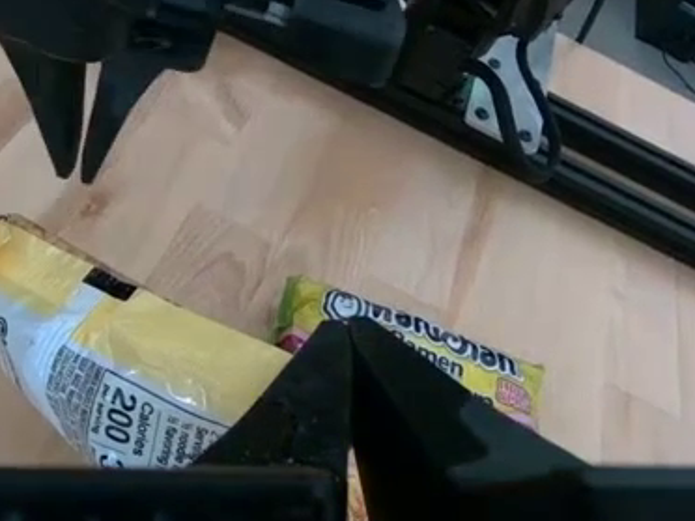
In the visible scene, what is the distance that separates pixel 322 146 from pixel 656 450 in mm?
235

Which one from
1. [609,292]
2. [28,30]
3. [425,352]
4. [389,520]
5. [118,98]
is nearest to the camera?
[389,520]

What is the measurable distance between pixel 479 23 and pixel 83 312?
0.277m

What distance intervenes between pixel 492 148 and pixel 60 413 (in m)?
0.313

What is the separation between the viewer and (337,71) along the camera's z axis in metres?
0.168

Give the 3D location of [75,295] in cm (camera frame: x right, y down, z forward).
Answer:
(-6.0, 0.8, 12.8)

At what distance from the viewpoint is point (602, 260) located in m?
0.384

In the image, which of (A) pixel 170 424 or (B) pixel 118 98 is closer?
(A) pixel 170 424

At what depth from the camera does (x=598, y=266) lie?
379 millimetres

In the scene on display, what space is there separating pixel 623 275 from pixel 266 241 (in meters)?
0.223

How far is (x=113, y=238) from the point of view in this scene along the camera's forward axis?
10.53 inches

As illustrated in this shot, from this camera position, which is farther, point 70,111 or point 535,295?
point 535,295

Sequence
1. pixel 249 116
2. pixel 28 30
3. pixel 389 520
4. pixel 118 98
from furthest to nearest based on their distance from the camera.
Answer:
pixel 249 116 > pixel 118 98 > pixel 28 30 > pixel 389 520

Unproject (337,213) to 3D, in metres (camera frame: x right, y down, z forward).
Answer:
(-0.007, -0.025, 0.324)

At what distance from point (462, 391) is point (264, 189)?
0.249 metres

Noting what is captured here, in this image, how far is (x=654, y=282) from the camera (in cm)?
39.0

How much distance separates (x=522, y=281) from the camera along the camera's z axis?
0.349 m

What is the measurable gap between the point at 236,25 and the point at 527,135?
19.0 centimetres

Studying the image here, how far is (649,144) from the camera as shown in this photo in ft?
1.419

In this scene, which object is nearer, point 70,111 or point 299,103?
point 70,111

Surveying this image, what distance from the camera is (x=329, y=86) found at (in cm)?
37.4

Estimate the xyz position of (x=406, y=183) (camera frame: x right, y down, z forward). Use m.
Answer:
(0.033, -0.045, 0.355)

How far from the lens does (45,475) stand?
0.034 metres
